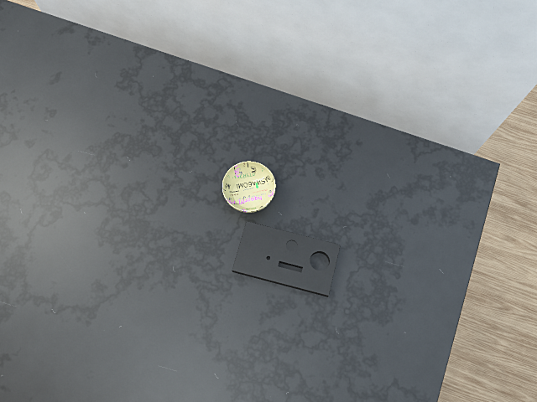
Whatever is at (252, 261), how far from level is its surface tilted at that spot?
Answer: 0 degrees
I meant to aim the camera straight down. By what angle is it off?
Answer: 18 degrees
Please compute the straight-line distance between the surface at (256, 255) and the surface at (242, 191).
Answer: 0.14 m
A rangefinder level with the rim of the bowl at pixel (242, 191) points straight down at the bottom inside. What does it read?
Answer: 0.04 m
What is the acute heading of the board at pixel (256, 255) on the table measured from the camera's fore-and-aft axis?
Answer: 75 degrees
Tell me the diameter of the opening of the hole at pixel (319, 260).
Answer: 0.04 m
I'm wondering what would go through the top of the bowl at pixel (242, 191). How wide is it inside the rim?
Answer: 0.10 m
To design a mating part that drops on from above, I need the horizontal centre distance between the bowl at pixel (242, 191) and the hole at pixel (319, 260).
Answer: 0.20 m
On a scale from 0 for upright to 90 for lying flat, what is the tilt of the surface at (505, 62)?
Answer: 0 degrees
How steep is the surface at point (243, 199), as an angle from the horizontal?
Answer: 0 degrees
